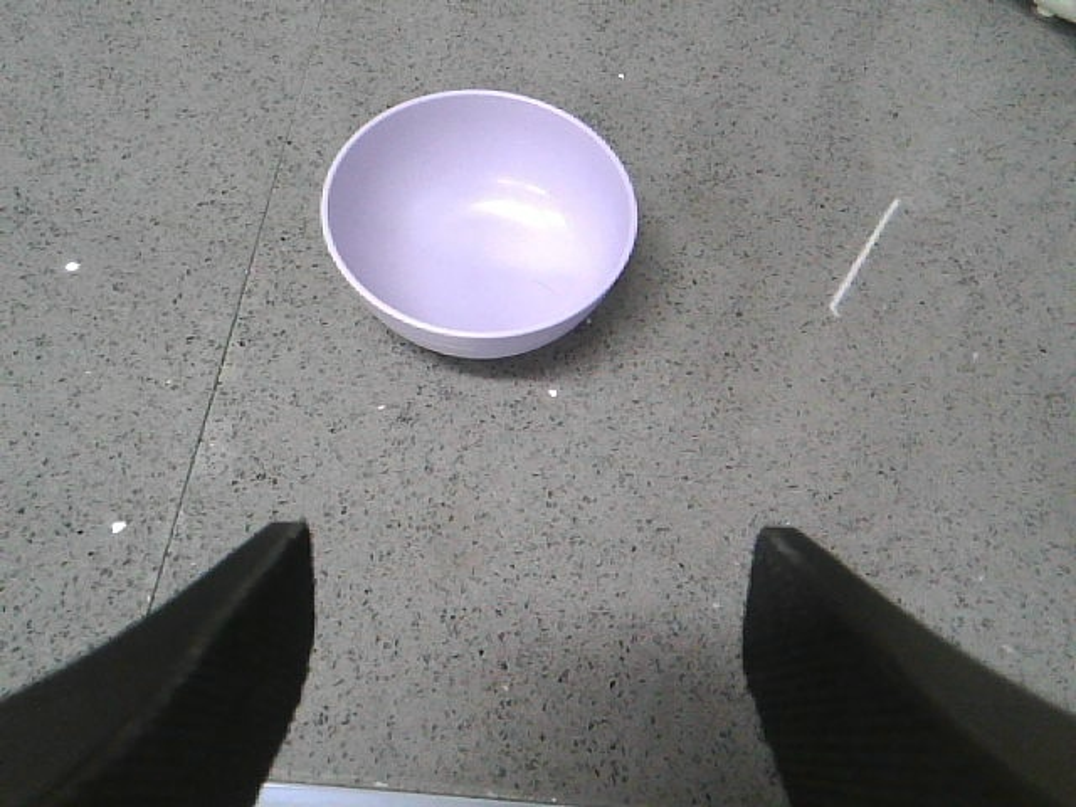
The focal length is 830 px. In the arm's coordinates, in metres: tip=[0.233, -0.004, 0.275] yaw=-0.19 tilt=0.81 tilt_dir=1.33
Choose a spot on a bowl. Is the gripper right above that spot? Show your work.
Bowl: at (479, 217)
Going straight down, the gripper lands at: (490, 698)
Gap right in the image ≈ -0.012 m
Gap up in the image ≈ 0.216 m
Image right, in the arm's axes = (cos(yaw), sin(yaw)) = (cos(-0.19), sin(-0.19)) = (0.982, -0.189)
Image up, in the arm's axes = (-sin(yaw), cos(yaw)) = (0.189, 0.982)
Move = gap right × image right + gap up × image up = -0.012 × (0.982, -0.189) + 0.216 × (0.189, 0.982) = (0.029, 0.214) m
Target = tip + move = (0.233, -0.004) + (0.029, 0.214) = (0.262, 0.210) m
Distance to move = √(0.029² + 0.214²) = 0.216 m
Lined up (within 0.02 m)? 0.216 ≥ 0.02, so no
